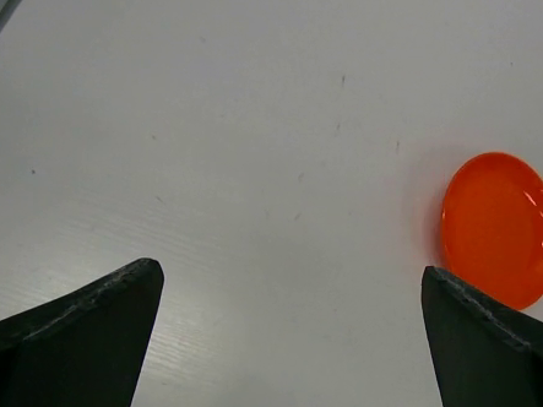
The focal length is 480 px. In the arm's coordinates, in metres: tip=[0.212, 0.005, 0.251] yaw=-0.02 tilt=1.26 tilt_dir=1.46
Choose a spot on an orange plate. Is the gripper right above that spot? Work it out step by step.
Orange plate: pixel (499, 215)
Where the gripper would land: (208, 350)
Error right in the picture ≈ 0.271 m
Error up in the picture ≈ 0.140 m
Picture right, in the arm's axes = (cos(yaw), sin(yaw)) = (cos(-0.02), sin(-0.02)) = (1.000, -0.020)
Picture up, in the arm's axes = (-sin(yaw), cos(yaw)) = (0.020, 1.000)
Move = error right × picture right + error up × picture up = 0.271 × (1.000, -0.020) + 0.140 × (0.020, 1.000) = (0.274, 0.135) m
Goal = tip + move = (0.212, 0.005) + (0.274, 0.135) = (0.486, 0.140) m
Length of the move = √(0.274² + 0.135²) = 0.305 m
Lined up (within 0.02 m)? 0.305 ≥ 0.02, so no
